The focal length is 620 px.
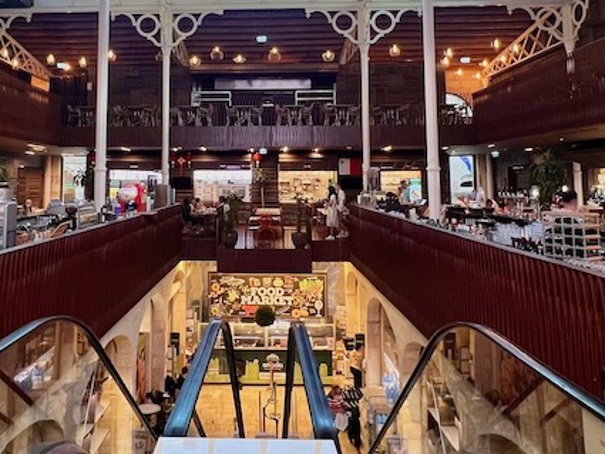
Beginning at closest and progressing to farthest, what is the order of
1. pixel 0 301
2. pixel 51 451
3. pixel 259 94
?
pixel 51 451, pixel 0 301, pixel 259 94

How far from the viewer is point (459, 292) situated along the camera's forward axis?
770 centimetres

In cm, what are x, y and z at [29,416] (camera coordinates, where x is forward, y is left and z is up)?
(386, 168, -111)

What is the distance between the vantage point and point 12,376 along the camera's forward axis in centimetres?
380

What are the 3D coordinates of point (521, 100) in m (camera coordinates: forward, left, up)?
(15.48, -5.25, 3.20)

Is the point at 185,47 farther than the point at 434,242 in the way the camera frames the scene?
Yes

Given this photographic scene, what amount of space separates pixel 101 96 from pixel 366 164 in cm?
745

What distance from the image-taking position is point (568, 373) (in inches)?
211

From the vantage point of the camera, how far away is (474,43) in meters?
19.6

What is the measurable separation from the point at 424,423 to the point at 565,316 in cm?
274

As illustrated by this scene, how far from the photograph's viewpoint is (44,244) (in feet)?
21.3

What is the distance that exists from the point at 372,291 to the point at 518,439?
10.9 meters

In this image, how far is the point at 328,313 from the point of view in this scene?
1956cm

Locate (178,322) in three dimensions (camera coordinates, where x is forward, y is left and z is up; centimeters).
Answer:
(1851, 371, -262)

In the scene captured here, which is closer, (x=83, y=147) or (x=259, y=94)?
(x=83, y=147)

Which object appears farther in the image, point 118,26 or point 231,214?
point 118,26

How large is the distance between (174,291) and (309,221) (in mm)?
4196

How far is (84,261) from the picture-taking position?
7789 mm

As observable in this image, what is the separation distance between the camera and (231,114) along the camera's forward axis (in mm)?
20233

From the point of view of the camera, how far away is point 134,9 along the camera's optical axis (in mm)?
14626

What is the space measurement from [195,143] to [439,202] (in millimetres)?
11962

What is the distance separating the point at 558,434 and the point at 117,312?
25.6 feet

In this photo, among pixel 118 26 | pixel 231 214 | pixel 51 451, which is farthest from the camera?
pixel 118 26
